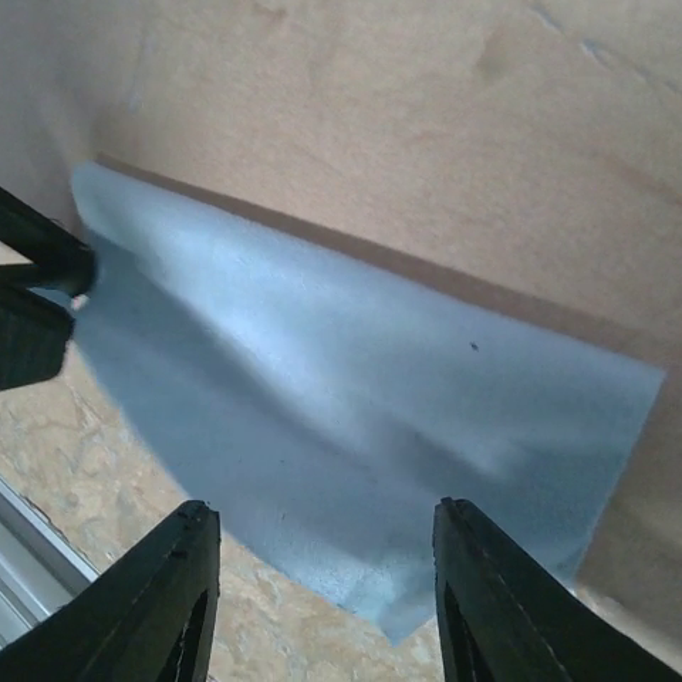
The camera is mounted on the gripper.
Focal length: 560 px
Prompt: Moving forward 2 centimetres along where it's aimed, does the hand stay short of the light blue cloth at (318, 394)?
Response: Yes.

